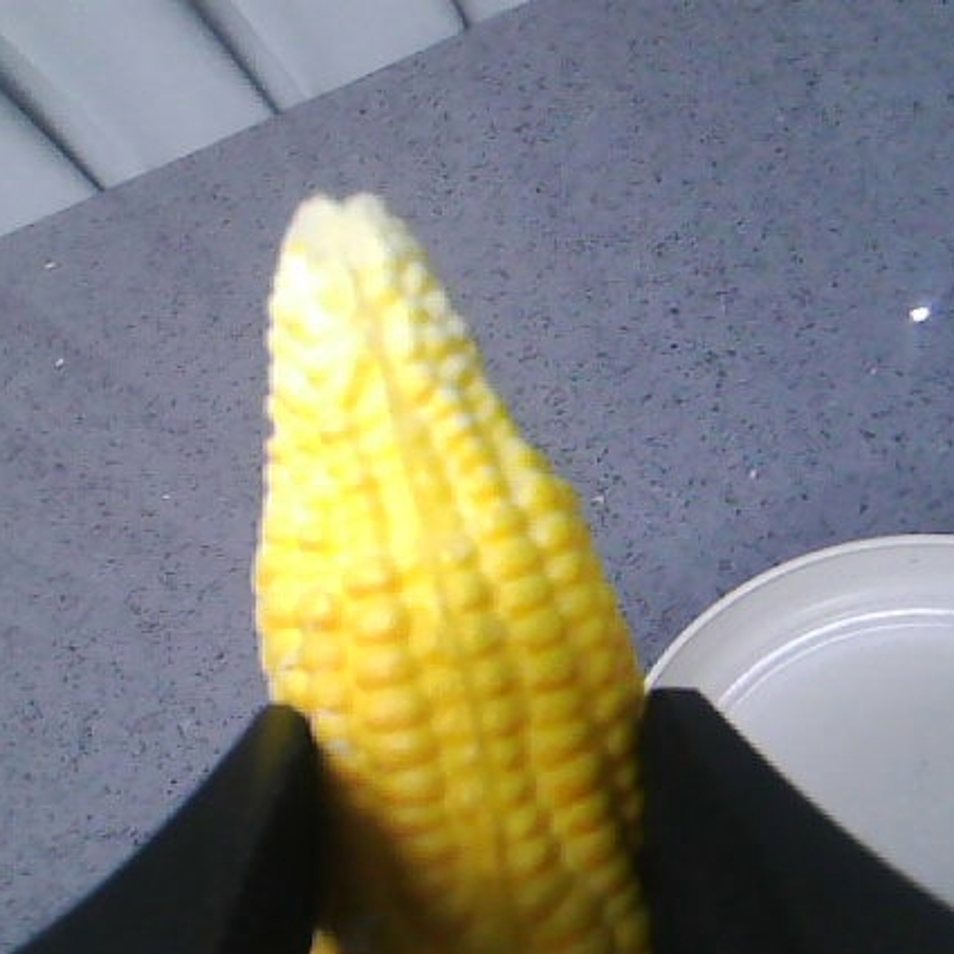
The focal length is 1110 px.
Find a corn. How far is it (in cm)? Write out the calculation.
Location: (438, 616)
Edge pixels: (264, 672), (619, 616)
Size in pixels = √((619 - 264)² + (672 - 616)²) = 359 px
Actual size ≈ 3.4 cm
Distance from the camera = focal length · actual size / size in pixels = 1110 · 3.4 / 359 = 10.5 cm
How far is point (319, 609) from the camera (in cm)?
9.9
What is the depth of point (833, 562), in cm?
35.9
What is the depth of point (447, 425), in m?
0.100
